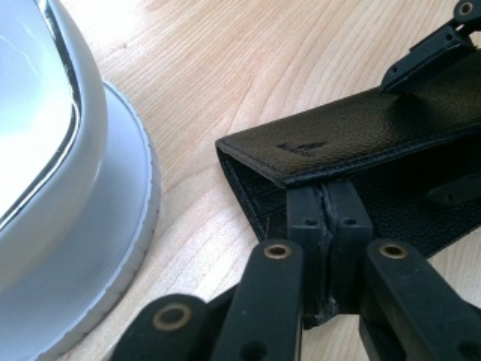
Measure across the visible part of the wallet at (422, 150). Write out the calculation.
Physical size ≈ 7.8 cm
Endpoints: (404, 94), (453, 240)
Apparent size = √((453 - 404)² + (240 - 94)²) = 154 px
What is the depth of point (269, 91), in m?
0.202
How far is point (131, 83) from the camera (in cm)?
19.3
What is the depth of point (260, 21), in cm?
22.8
